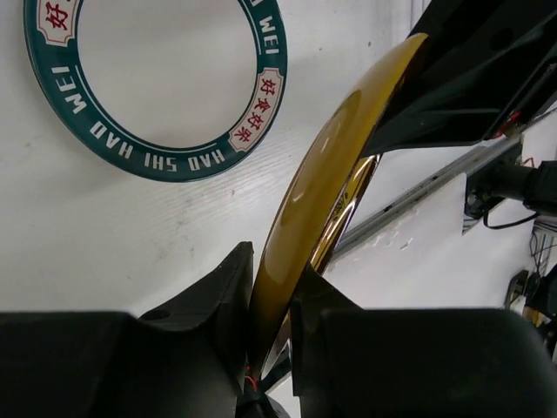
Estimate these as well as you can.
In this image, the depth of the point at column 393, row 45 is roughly 15.2 inches.
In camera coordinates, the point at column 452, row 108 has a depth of 6.6 inches.
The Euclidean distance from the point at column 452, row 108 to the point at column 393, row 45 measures 10.3 inches.
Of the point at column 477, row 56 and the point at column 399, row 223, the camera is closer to the point at column 477, row 56.
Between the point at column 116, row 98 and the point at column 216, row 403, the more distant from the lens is the point at column 116, row 98.
